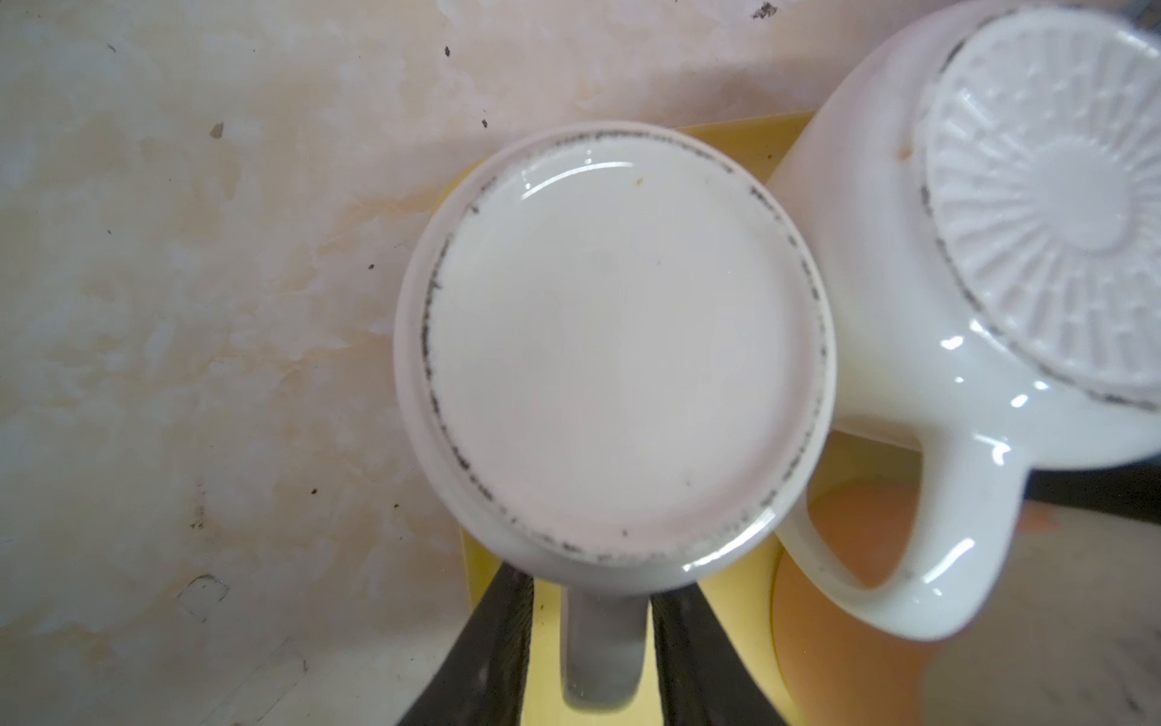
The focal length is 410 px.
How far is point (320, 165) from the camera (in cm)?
15.6
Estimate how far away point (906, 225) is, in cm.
7.1
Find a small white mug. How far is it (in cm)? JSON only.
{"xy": [615, 339], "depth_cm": 7.1}
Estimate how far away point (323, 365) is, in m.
0.145
